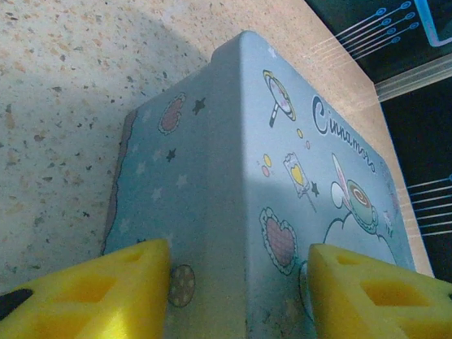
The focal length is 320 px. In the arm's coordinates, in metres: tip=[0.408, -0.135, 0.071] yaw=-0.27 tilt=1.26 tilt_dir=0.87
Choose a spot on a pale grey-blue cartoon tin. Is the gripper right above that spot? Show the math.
Pale grey-blue cartoon tin: at (243, 153)
Spot straight below the gripper: (239, 259)
Error right in the picture ≈ -0.014 m
Error up in the picture ≈ 0.025 m
Picture right, in the arm's axes = (cos(yaw), sin(yaw)) = (cos(-0.27), sin(-0.27)) = (0.964, -0.267)
Picture up, in the arm's axes = (-sin(yaw), cos(yaw)) = (0.267, 0.964)
Move = error right × picture right + error up × picture up = -0.014 × (0.964, -0.267) + 0.025 × (0.267, 0.964) = (-0.007, 0.028) m
Goal = tip + move = (0.408, -0.135) + (-0.007, 0.028) = (0.401, -0.107) m
Length of the move = √((-0.007)² + 0.028²) = 0.029 m
Lined up (within 0.02 m)? 0.029 ≥ 0.02, so no
